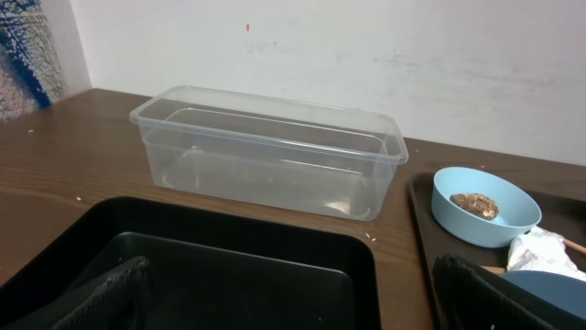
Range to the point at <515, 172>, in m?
0.526 m
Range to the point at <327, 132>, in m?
0.434 m
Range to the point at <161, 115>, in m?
0.389 m
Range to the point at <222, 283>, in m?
0.272 m
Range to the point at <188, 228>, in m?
0.298 m
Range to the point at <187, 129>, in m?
0.317 m
